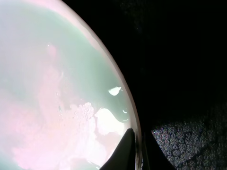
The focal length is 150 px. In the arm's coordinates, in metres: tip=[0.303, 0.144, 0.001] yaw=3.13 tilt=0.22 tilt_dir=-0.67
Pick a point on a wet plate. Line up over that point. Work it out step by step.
Wet plate: at (46, 94)
Where the gripper would land: (137, 132)
Offset right in the picture ≈ -0.064 m
Offset up in the picture ≈ 0.022 m
Picture right, in the arm's axes = (cos(yaw), sin(yaw)) = (cos(3.13), sin(3.13)) = (-1.000, 0.012)
Picture up, in the arm's axes = (-sin(yaw), cos(yaw)) = (-0.012, -1.000)
Move = offset right * picture right + offset up * picture up = -0.064 * (-1.000, 0.012) + 0.022 * (-0.012, -1.000) = (0.064, -0.023) m
Target = tip + move = (0.303, 0.144) + (0.064, -0.023) = (0.367, 0.121) m
Distance to move = sqrt(0.064^2 + (-0.023)^2) = 0.068 m
Already lined up (within 0.02 m)? 0.068 >= 0.02, so no
